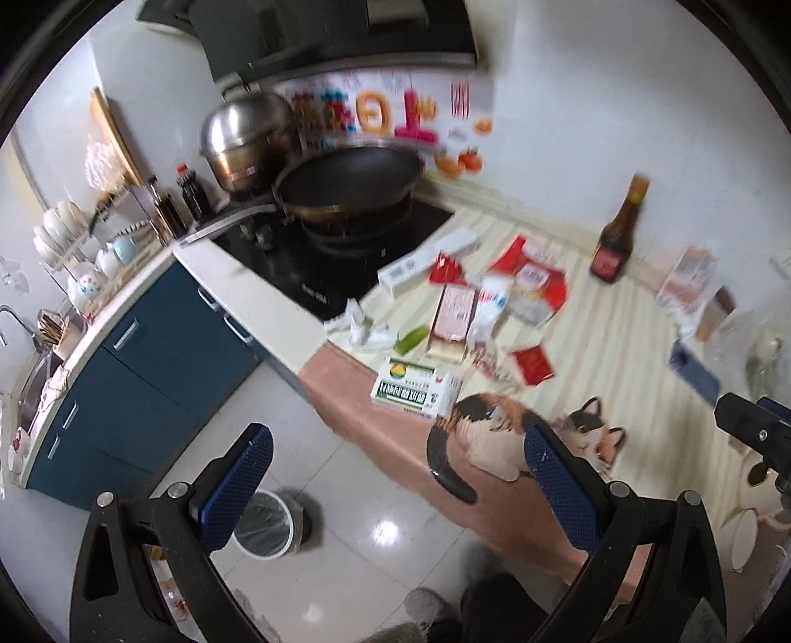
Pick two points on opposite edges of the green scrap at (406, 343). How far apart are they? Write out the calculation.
True span ≈ 7.0 cm
Edge pixels: (393, 353), (430, 328)
Span in pixels = sqrt((430 - 393)^2 + (353 - 328)^2) = 45 px
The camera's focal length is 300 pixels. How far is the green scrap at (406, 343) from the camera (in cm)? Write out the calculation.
Depth = focal length * true span / span in pixels = 300 * 7.0 / 45 = 46.7 cm
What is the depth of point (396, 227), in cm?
64.5
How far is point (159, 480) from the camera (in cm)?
103.6
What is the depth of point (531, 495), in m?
0.331
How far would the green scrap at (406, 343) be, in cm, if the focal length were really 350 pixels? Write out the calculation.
Depth = focal length * true span / span in pixels = 350 * 7.0 / 45 = 54.4 cm
